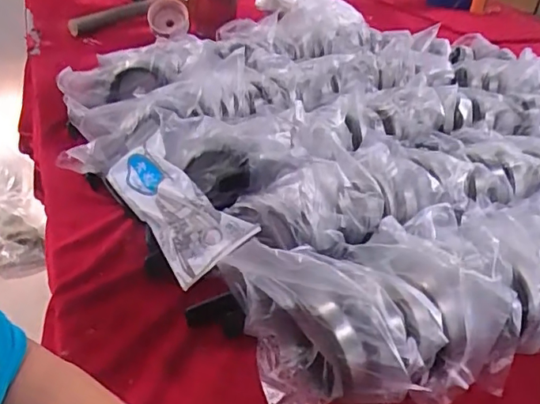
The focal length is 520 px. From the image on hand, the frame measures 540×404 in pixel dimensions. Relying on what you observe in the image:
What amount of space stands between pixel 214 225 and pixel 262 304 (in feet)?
0.348

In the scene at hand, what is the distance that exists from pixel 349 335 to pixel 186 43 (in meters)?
0.518

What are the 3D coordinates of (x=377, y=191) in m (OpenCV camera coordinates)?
(0.097, -0.009, 0.474)

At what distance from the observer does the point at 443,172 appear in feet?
1.724

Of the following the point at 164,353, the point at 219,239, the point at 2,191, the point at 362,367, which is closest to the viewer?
the point at 362,367

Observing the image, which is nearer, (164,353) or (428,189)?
(164,353)

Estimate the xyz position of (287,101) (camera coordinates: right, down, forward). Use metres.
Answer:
(0.022, -0.126, 0.657)

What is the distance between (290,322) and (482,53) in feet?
2.200

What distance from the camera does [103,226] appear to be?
1.761 feet

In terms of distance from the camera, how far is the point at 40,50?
0.862m

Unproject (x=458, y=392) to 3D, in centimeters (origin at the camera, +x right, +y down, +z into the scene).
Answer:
(13.2, 13.3, 36.9)

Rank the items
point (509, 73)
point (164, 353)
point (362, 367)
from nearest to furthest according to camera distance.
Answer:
point (362, 367) → point (164, 353) → point (509, 73)

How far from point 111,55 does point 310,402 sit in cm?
49.9

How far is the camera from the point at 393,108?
63.1cm

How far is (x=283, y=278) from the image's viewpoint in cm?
35.0

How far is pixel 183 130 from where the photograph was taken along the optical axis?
1.675 ft

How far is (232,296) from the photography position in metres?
0.397

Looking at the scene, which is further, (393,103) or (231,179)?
(393,103)

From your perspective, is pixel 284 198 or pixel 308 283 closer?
pixel 308 283

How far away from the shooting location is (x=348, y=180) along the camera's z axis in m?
0.474

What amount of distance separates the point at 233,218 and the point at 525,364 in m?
0.262

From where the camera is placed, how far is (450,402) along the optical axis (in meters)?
0.370

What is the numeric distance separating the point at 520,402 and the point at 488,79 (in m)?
0.532
